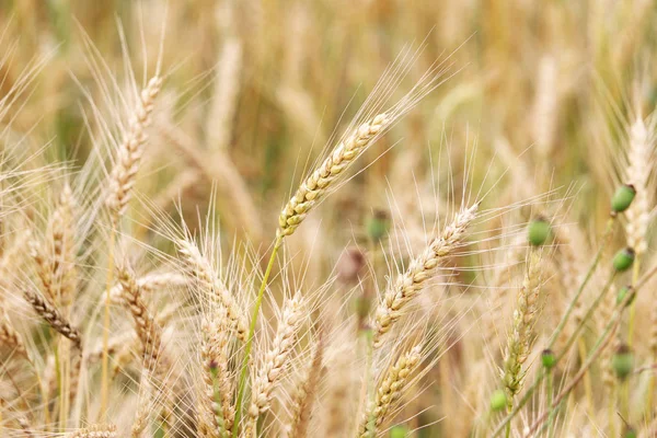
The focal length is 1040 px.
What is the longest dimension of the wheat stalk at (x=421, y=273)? 0.085 m
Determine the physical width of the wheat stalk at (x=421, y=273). 0.012 m
